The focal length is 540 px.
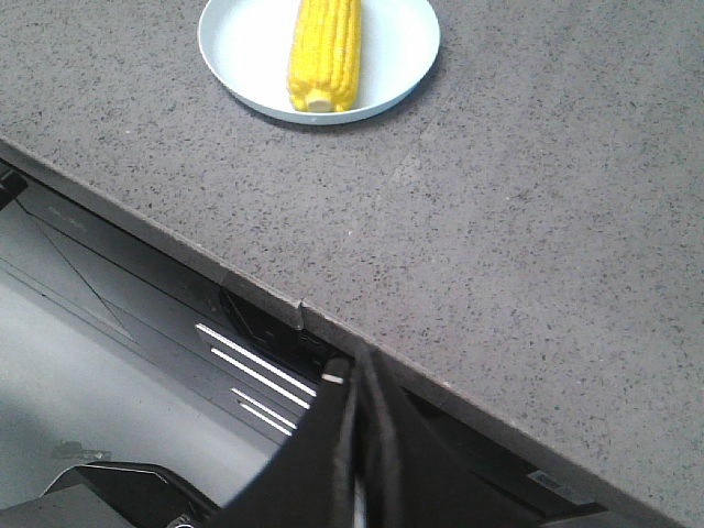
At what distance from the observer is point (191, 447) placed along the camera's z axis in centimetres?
110.0

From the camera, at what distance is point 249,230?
1.134 ft

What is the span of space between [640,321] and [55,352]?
1.192 m

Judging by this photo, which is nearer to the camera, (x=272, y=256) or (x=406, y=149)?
(x=272, y=256)

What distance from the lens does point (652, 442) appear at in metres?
0.287

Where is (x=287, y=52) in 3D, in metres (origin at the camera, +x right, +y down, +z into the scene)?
(-0.047, -0.155, 0.424)

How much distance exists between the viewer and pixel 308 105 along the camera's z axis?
0.364 m

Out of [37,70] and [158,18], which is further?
[158,18]

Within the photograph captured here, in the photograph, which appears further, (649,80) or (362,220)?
(649,80)

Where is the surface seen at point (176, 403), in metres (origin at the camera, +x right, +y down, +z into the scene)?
(-0.359, 0.317, 1.136)

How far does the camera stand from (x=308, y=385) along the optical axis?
0.496 meters

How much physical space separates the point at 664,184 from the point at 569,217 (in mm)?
77

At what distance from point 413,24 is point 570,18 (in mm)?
141

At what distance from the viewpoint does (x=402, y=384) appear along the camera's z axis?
331mm

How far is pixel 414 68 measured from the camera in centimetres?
40.7

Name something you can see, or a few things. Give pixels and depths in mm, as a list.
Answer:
- plate (237,45): 424 mm

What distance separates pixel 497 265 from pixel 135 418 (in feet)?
3.288

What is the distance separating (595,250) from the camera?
347mm
